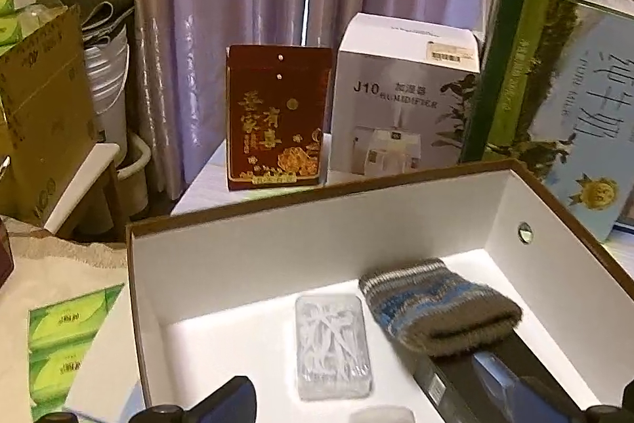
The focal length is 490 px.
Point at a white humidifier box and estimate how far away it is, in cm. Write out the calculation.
Pixel: (405, 111)
Edges: (333, 96), (466, 116)
Size in the image = √((466 − 333)² + (116 − 96)²) = 134 px
Real size ≈ 13.2 cm
Distance from the camera = focal length × real size / size in the image = 490 × 13.2 / 134 = 48.3 cm
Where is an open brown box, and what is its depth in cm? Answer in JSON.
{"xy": [608, 269], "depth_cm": 36.3}
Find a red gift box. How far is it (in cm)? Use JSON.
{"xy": [277, 118], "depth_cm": 48.6}
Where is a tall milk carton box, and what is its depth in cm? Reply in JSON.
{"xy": [575, 105], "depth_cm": 43.5}
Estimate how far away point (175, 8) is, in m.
1.230
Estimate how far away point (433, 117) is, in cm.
46.3
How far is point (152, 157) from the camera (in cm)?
149.2
